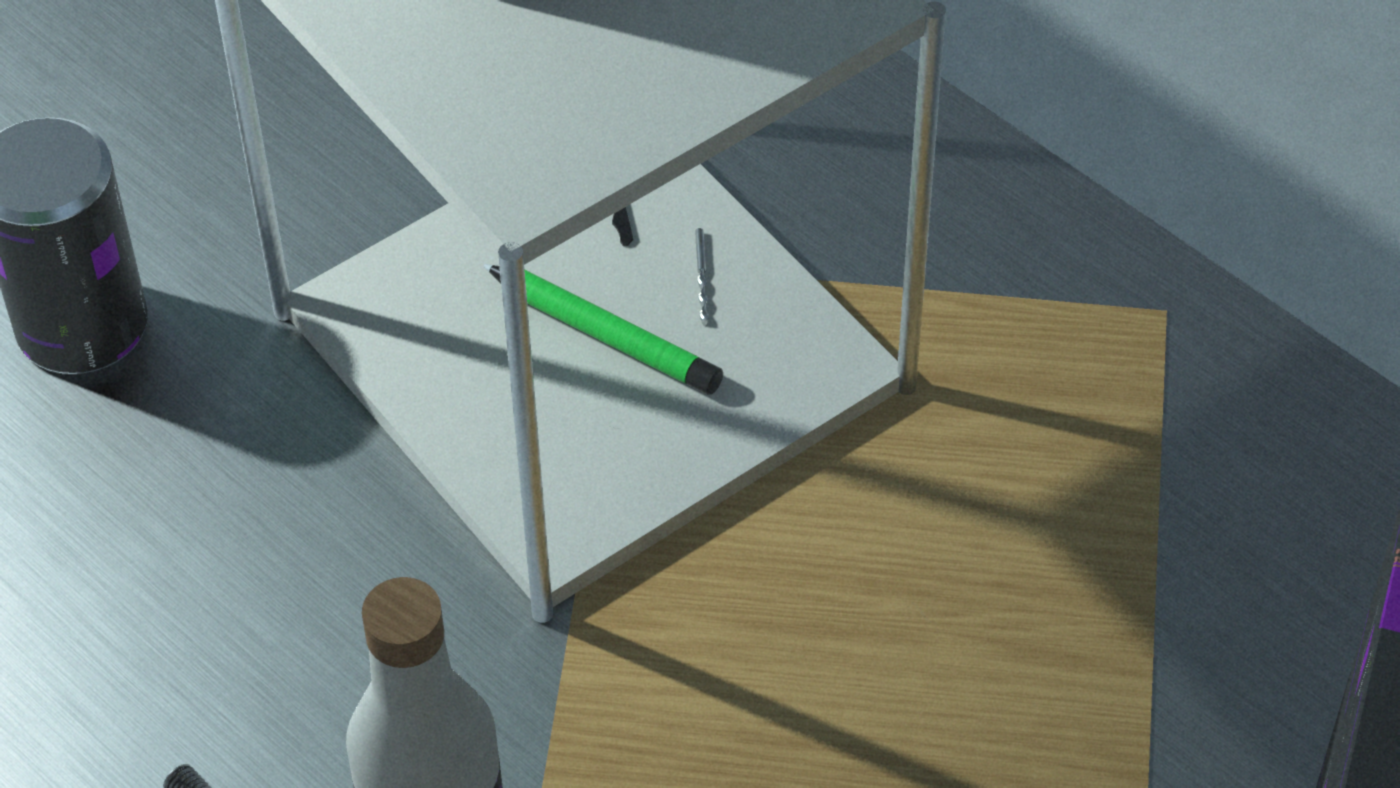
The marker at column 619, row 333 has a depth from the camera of 1.52 meters.
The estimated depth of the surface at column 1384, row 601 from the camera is 1.12 meters.
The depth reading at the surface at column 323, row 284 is 1.55 meters.
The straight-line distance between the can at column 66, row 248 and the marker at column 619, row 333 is 0.27 meters.
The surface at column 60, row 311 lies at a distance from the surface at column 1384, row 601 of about 0.67 meters.
